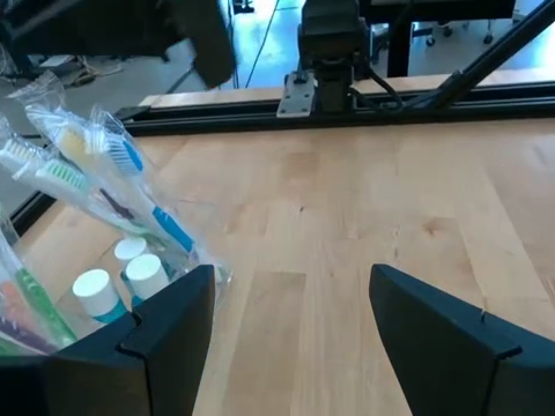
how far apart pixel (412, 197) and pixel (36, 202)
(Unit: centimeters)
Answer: Approx. 45.6 cm.
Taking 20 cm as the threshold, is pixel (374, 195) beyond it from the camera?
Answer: Yes.
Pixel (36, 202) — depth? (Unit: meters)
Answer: Approx. 0.461 m.
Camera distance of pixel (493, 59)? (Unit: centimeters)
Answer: Approx. 48.2 cm.
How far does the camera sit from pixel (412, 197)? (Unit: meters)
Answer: Approx. 0.409 m.
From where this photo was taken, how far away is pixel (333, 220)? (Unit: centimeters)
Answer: Approx. 39.4 cm.
